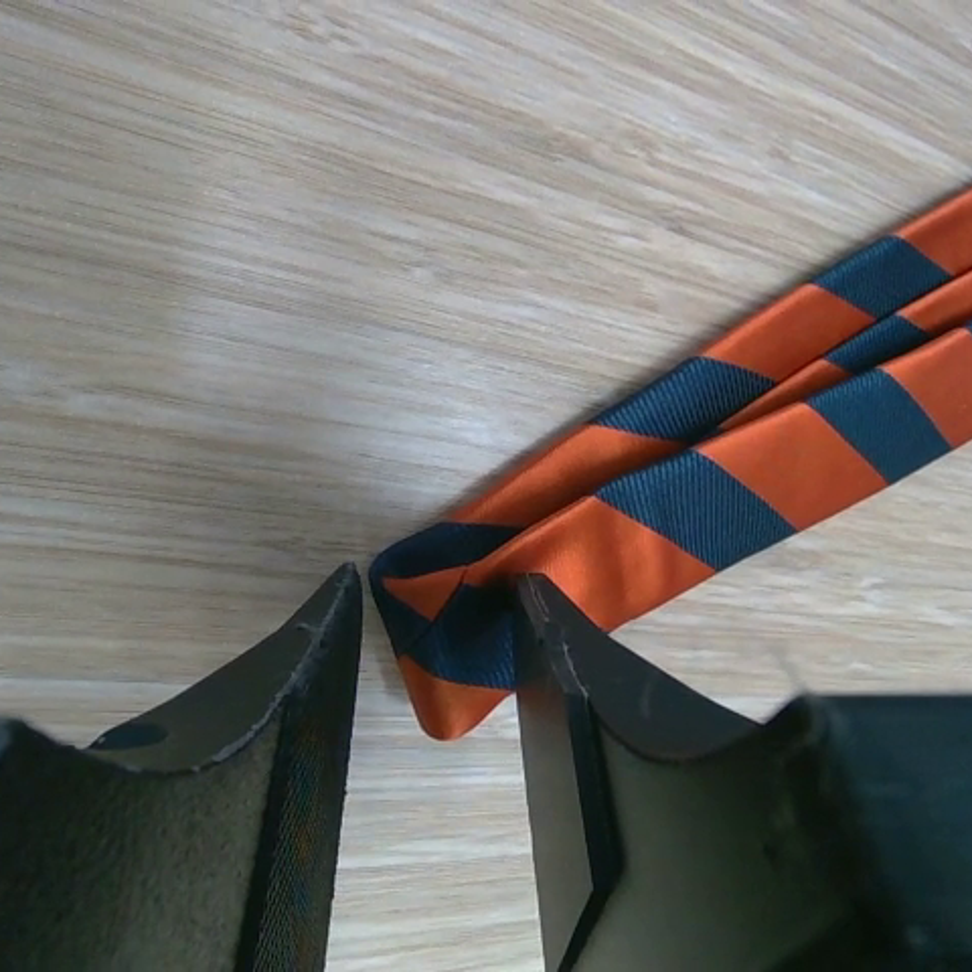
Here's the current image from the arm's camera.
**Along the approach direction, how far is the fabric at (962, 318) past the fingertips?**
Looks like 7.9 centimetres.

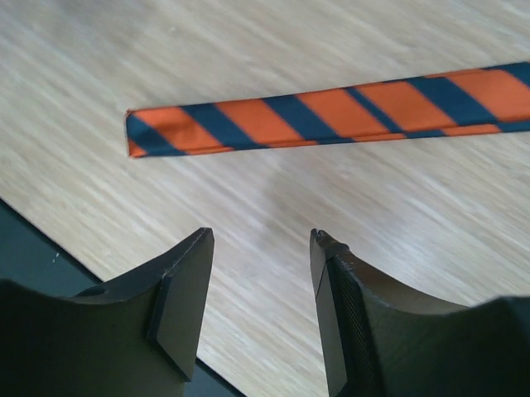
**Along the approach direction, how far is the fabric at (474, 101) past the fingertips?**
Looks like 9.6 centimetres.

